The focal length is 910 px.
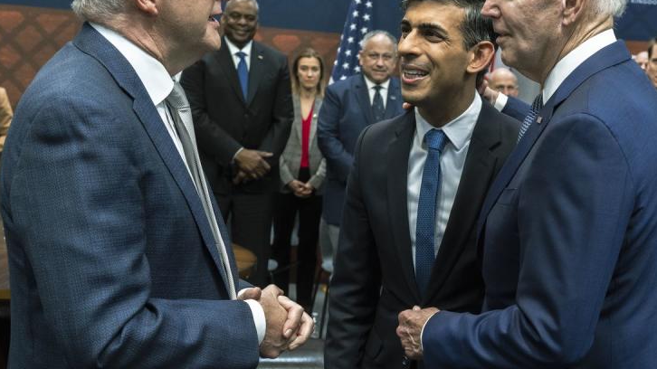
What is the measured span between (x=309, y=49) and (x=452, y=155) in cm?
464

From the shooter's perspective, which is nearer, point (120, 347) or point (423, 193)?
point (120, 347)

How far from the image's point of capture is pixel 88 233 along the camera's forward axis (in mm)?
1311

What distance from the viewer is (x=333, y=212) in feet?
18.3

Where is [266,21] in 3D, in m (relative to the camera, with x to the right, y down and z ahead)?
(-0.48, -1.27, 7.02)

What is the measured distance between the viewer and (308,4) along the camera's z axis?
7.03 metres

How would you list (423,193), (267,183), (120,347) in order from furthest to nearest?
(267,183), (423,193), (120,347)

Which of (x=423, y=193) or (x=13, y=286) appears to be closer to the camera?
(x=13, y=286)

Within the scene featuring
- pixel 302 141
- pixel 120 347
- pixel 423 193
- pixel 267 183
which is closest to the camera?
pixel 120 347

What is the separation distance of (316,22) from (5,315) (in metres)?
4.42

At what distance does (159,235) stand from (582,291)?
2.17ft

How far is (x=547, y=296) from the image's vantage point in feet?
4.64

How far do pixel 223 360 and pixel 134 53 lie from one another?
0.52 meters

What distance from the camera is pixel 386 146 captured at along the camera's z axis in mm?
2155

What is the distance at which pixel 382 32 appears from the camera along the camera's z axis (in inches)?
233

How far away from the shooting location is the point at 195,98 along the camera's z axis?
202 inches

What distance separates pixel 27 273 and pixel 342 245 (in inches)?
34.8

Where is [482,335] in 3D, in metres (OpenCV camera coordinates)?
(0.26, 0.25, 1.52)

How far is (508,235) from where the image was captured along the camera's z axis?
1557 mm

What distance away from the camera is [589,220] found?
139 cm

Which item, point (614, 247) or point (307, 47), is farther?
point (307, 47)

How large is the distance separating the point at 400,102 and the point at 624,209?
4409mm

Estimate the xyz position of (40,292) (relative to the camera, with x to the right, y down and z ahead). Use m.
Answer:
(-0.43, 0.16, 1.35)
